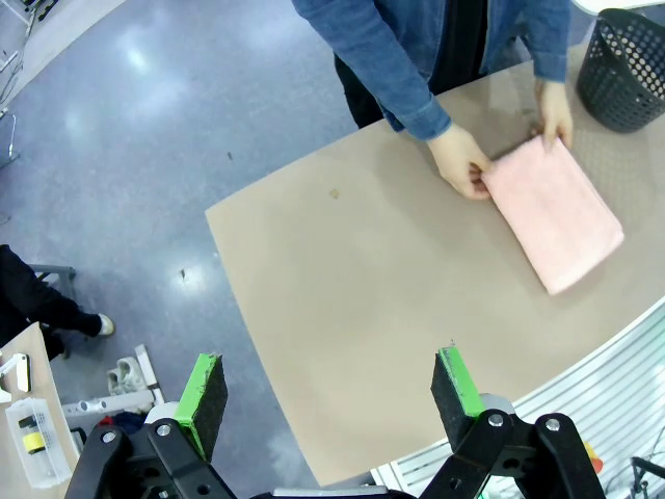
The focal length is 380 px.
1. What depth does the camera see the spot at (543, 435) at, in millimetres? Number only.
85
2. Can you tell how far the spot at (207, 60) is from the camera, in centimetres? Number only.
193.0
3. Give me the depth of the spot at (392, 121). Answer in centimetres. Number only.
69.6
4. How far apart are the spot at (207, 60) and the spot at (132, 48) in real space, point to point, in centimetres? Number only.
75.7
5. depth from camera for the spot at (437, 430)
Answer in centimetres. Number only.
59.9
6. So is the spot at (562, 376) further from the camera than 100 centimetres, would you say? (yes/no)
no
